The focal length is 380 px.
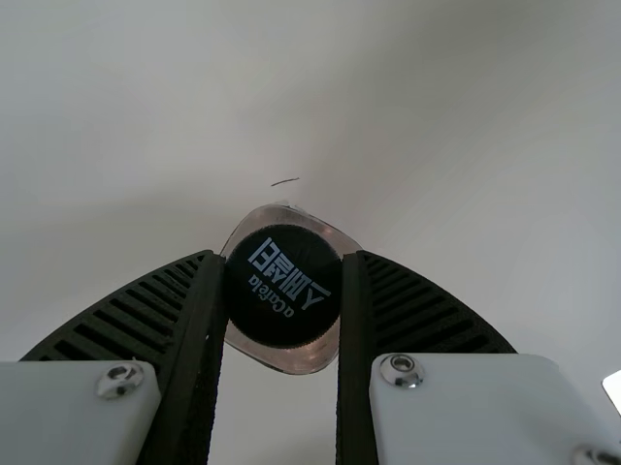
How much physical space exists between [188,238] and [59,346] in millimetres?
218

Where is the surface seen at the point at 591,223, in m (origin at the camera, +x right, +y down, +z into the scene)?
(0.226, -0.003, 0.301)

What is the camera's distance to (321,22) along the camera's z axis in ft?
1.091

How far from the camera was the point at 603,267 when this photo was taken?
294 mm

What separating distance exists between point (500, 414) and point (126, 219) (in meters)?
0.296

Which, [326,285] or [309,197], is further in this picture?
[309,197]

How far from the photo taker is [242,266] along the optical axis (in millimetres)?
120

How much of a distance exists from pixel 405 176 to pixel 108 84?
0.261m

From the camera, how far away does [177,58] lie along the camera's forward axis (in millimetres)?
324

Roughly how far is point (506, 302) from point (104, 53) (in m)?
0.390

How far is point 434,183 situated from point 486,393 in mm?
259

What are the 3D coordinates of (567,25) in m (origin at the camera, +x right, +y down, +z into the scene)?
(0.230, -0.180, 0.336)

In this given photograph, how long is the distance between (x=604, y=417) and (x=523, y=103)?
251 mm

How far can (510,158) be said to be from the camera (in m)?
0.310

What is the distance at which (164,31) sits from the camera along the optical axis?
1.078 ft

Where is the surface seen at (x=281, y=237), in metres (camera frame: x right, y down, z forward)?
(-0.009, 0.004, 0.121)

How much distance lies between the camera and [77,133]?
0.309 m

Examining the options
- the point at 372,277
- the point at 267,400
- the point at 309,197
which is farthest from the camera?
the point at 309,197

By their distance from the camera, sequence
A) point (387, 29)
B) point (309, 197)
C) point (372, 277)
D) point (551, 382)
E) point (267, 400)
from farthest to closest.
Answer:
point (387, 29) → point (309, 197) → point (267, 400) → point (372, 277) → point (551, 382)

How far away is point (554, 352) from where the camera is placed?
0.923 feet

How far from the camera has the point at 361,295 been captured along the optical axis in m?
0.101

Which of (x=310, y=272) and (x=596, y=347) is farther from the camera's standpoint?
(x=596, y=347)

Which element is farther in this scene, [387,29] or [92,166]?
[387,29]
